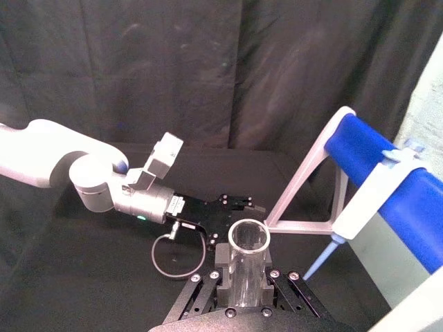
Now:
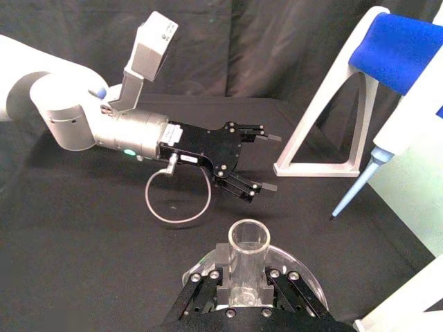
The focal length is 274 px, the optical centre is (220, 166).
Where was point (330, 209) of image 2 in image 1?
[309, 267]
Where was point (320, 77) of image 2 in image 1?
[313, 135]
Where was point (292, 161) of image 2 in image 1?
[280, 219]
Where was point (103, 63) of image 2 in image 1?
[122, 118]
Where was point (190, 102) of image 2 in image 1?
[196, 154]
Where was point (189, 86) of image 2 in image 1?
[195, 139]
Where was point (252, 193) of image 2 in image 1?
hidden
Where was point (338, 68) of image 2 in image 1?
[317, 148]
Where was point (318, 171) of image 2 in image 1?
[302, 229]
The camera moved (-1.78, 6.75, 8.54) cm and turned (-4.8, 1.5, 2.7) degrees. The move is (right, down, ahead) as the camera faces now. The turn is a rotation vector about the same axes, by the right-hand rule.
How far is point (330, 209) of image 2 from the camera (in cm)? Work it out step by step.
In image 1: (309, 267)
Lens distortion: small
With the camera's turn undone = (309, 267) rotated by (4.8, -1.5, -2.7) degrees = (303, 237)
Shift in y = 237 - 209 = 28 px
Pixels from centre = 237 - 166 = 71 px
Depth = (focal length * move down - pixels from centre * move ahead) / shift = (274 * 6.75 - 71 * 8.54) / 28 = (1849.5 - 606.34) / 28 = 1243.16 / 28 = 44.4 cm
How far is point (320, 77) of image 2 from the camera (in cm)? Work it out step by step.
In image 1: (313, 135)
Lens distortion: small
With the camera's turn undone = (313, 135) rotated by (4.8, -1.5, -2.7) degrees = (304, 108)
Shift in y = 108 - 77 = 31 px
Pixels from centre = 108 - 166 = -58 px
Depth = (focal length * move down - pixels from centre * move ahead) / shift = (274 * 6.75 - (-58) * 8.54) / 31 = (1849.5 - (-495.32)) / 31 = 2344.82 / 31 = 75.6 cm
